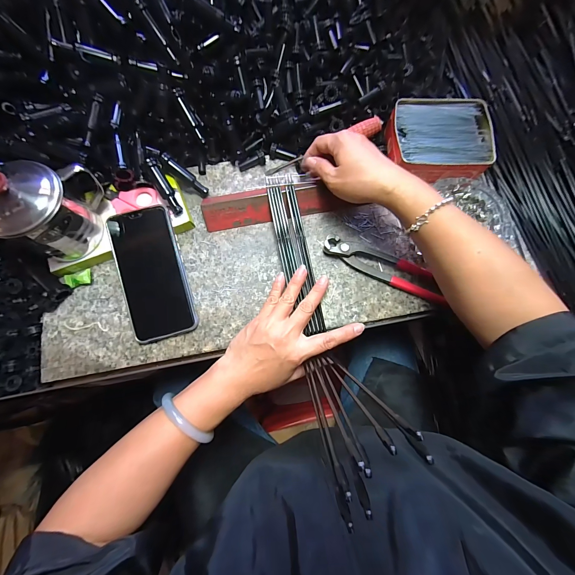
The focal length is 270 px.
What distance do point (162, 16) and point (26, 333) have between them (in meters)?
0.409

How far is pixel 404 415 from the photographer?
1.435 feet

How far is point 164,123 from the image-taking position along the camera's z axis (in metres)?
0.354

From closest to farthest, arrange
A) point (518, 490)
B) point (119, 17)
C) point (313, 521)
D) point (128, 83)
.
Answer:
point (518, 490) → point (313, 521) → point (119, 17) → point (128, 83)

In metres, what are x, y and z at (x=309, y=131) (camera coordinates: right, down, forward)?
(0.029, -0.207, 0.359)

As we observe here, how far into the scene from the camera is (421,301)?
1.125 ft

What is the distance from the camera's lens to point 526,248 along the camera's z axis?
359mm

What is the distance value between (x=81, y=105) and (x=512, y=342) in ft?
1.710

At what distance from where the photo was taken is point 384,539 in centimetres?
20.9

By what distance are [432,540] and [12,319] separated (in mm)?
482

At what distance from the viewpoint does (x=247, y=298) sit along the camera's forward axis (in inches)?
13.46

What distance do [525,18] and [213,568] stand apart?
80.0 cm

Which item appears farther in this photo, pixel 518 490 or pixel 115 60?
pixel 115 60

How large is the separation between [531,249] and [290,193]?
32.8 centimetres

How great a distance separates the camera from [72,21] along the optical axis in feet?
1.049

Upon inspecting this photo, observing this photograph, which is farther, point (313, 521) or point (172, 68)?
point (172, 68)

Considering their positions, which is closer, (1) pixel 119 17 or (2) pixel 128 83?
(1) pixel 119 17

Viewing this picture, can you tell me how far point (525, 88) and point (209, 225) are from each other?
1.653 ft

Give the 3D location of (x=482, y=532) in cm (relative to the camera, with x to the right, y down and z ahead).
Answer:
(13.4, 16.8, 18.6)

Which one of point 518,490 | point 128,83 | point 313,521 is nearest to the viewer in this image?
point 518,490

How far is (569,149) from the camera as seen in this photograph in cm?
37.4

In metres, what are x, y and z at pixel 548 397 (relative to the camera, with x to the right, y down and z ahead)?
(0.194, 0.082, 0.201)

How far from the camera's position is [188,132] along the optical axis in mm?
357
